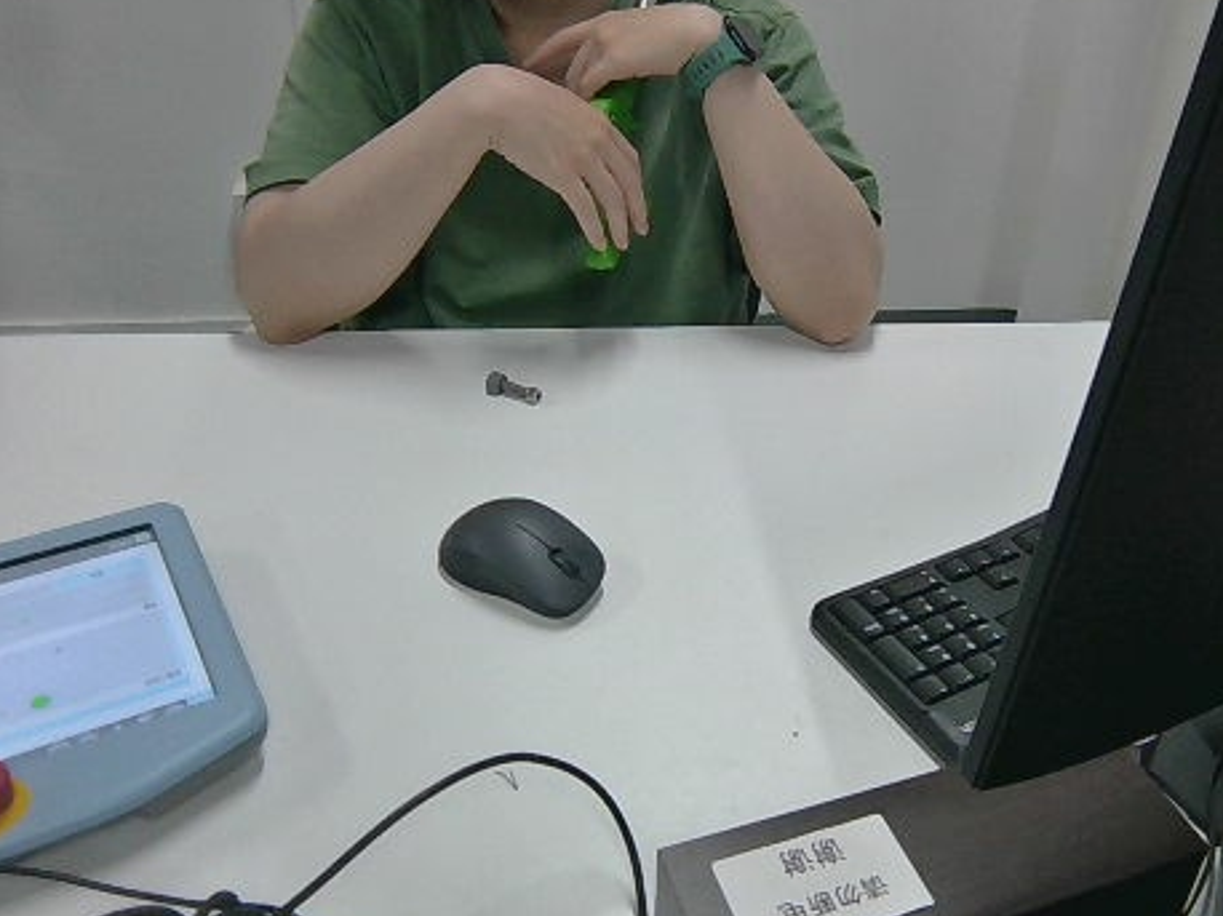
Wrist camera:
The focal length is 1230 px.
What does the mouse measure across? (Unit: mm) 63
Compute the real length of the mouse. (Unit: mm) 100
I want to know how far the keyboard is from the camera. (Unit: mm) 710
